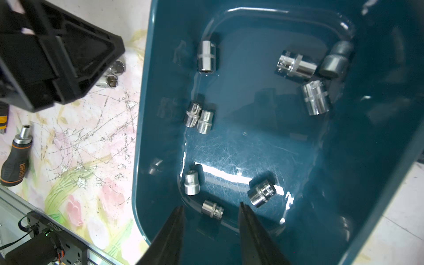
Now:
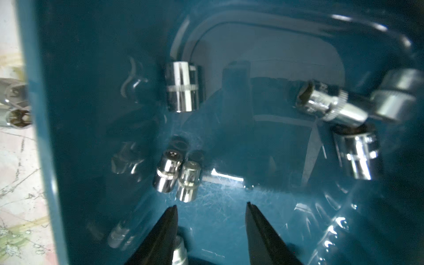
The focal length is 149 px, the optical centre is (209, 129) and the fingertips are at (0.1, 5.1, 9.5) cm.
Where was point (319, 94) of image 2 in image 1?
[283, 57]
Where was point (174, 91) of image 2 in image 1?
[201, 57]
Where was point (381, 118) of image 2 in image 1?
[327, 73]
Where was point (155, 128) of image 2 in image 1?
[188, 84]
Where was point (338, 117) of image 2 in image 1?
[297, 71]
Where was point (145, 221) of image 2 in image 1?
[173, 154]
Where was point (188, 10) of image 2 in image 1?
[213, 14]
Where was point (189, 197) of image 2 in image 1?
[205, 130]
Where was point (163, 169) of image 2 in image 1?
[190, 110]
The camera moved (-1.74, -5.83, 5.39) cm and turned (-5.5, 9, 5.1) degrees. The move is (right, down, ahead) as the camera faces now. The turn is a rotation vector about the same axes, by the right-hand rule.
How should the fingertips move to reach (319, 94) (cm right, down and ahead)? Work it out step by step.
Same point in image 1: (283, 57)
Lens distortion: small
Corrected for the turn = (283, 57) rotated by (5.5, -9, -5.1) degrees = (252, 38)
Shift in x = 252 − 319 = -67 px
Pixels from centre = 252 − 209 = 43 px
Depth = (focal length × move right − pixels from centre × move ahead) ÷ shift = (149 × (-1.74) − 43 × 5.39) ÷ (-67) = (-259.26 − 231.77) ÷ (-67) = -491.03 ÷ (-67) = 7.3 cm
Right of the camera = (x − centre x) × depth ÷ focal length = (319 − 209) × 7.3 ÷ 149 = 5.4 cm
Down from the camera = (y − centre y) × depth ÷ focal length = (94 − 129) × 7.3 ÷ 149 = -1.7 cm
Offset = (right, down, depth) − fingertips = (5.4, -1.7, 7.3) − (0.1, 5.1, 9.5) = (5.3, -6.8, -2.2) cm
Between the fingers? no
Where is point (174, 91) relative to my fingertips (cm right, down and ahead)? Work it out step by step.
Same point in image 1: (201, 57)
Lens distortion: small, but non-square pixels can throw off triangulation
Depth ≈ 8.5 cm
Right of the camera ≈ -2.0 cm
Down from the camera ≈ -2.0 cm
Offset = (right, down, depth) − fingertips = (-2.0, -2.0, 8.5) − (0.1, 5.1, 9.5) = (-2.1, -7.1, -1.0) cm
Between the fingers? no
